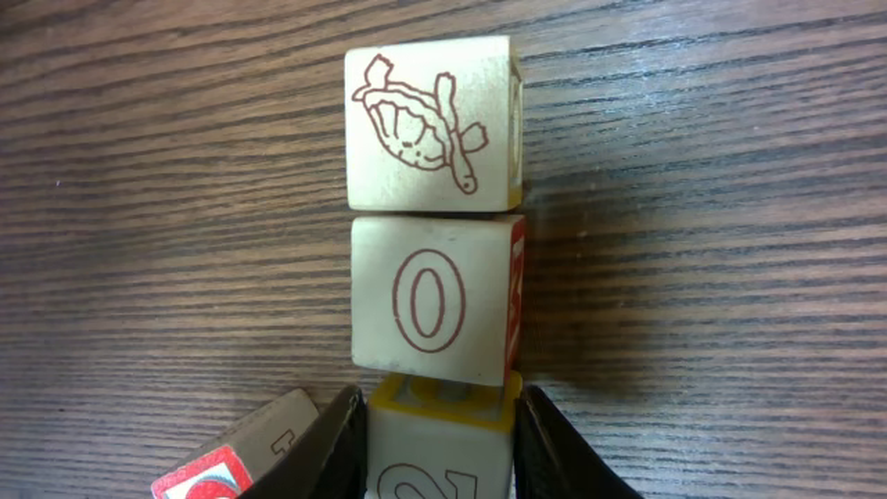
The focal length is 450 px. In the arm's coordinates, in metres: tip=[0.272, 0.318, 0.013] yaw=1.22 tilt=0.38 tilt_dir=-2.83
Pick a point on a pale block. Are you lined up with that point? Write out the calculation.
Pale block: at (441, 422)
Spot straight below the gripper: (438, 412)
Gap right in the image: about 0.003 m
Gap up in the image: about 0.003 m
Image right, in the arm's axes = (cos(yaw), sin(yaw)) = (cos(1.22), sin(1.22)) = (0.344, 0.939)
Image up, in the arm's axes = (-sin(yaw), cos(yaw)) = (-0.939, 0.344)
Move = gap right * image right + gap up * image up = 0.003 * (0.344, 0.939) + 0.003 * (-0.939, 0.344) = (-0.002, 0.004) m
Target = tip + move = (0.272, 0.318) + (-0.002, 0.004) = (0.270, 0.322) m
Distance to move = sqrt((-0.002)^2 + 0.004^2) = 0.004 m
Lined up (within 0.02 m)? 0.004 < 0.02, so yes
